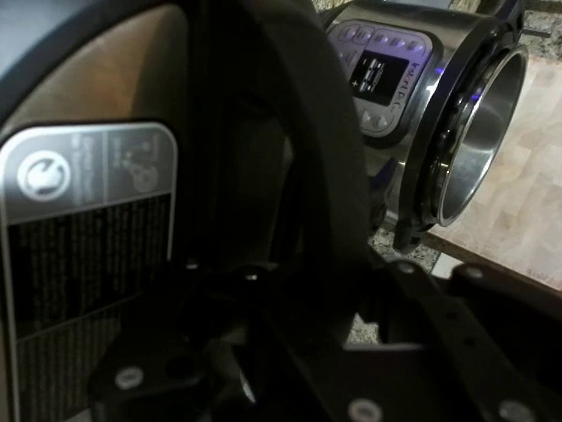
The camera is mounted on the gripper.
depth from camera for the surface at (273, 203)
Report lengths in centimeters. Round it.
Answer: Around 15 cm.
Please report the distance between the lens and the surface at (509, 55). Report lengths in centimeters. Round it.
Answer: Around 40 cm.
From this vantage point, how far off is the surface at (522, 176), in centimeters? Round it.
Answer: Around 80 cm.
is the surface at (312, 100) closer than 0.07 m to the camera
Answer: Nope.
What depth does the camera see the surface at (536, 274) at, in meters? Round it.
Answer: Around 0.77 m.
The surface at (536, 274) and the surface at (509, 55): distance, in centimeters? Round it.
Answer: Around 50 cm.
